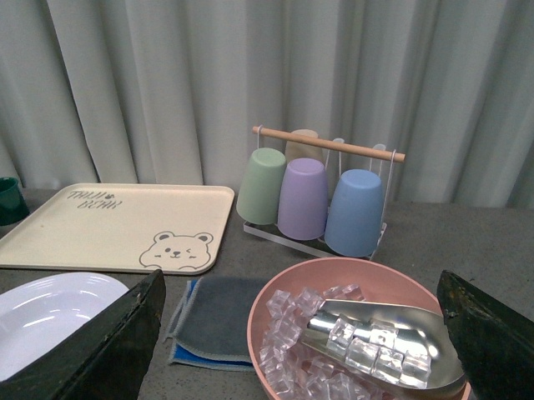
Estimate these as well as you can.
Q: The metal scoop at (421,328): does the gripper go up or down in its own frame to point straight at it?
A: down
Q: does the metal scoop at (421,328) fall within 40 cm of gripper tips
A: yes
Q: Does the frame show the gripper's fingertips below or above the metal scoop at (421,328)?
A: above
